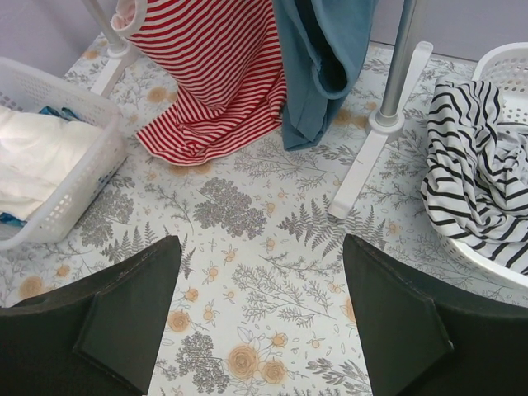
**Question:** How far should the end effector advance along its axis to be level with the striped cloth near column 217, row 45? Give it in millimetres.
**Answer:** 353 millimeters

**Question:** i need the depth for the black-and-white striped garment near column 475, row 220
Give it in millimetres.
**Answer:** 385 millimeters

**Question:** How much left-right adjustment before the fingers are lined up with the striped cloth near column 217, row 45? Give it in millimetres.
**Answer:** left by 63 millimeters

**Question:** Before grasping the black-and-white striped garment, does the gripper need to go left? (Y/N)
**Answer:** N

